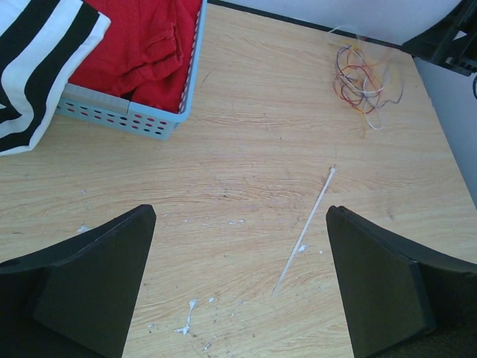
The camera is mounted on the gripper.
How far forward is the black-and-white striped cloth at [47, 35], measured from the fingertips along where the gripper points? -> Around 22.2 cm forward.
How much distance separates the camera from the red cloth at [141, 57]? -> It's 37.0 cm away.
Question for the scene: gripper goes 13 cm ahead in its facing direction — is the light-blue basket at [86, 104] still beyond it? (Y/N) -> Y
